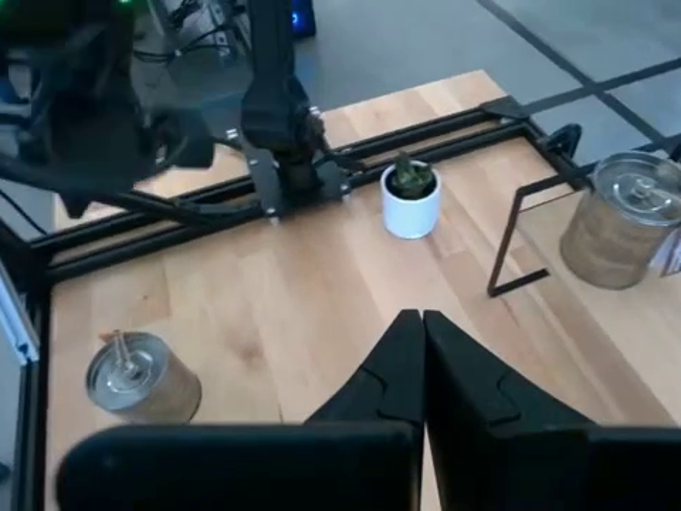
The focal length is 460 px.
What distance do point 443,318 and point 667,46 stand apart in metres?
3.00

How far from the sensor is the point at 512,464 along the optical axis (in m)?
0.05

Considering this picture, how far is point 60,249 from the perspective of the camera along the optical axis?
64.5cm

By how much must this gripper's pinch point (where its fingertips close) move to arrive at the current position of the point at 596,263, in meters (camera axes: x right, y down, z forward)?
(0.186, -0.011, 0.243)

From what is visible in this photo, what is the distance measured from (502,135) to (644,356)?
0.46 m

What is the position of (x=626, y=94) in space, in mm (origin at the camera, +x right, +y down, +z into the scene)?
(1366, -770, 2064)

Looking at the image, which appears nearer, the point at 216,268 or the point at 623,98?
the point at 216,268

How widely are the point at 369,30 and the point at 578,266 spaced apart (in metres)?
2.57

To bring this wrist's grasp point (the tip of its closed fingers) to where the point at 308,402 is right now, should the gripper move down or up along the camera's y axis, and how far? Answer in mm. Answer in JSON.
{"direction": "down", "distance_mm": 139}

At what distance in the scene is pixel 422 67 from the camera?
2.33 metres

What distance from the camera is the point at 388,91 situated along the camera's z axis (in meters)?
2.22

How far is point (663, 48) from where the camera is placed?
226.1 centimetres

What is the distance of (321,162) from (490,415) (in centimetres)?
62.9

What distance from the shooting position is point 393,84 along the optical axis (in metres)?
2.25

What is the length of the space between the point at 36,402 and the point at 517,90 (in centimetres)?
222.8

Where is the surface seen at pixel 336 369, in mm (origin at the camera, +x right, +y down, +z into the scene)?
(-3, 127, 516)

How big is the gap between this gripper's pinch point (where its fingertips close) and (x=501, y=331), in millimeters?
451

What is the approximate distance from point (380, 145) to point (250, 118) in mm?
233

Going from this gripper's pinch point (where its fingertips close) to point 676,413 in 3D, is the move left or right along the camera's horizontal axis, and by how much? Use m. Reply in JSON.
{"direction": "right", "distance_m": 0.223}

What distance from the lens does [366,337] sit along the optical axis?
0.54m

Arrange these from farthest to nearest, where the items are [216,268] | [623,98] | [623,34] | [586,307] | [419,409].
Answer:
[623,34], [623,98], [216,268], [586,307], [419,409]

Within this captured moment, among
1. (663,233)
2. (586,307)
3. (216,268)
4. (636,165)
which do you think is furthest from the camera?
(216,268)

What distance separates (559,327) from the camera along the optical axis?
0.52 meters

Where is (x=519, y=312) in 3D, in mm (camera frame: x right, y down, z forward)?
(215, 69, 533)

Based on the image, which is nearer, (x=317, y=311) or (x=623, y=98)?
(x=317, y=311)

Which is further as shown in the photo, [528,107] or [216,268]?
[528,107]

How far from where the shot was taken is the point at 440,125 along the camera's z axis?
28.34 inches
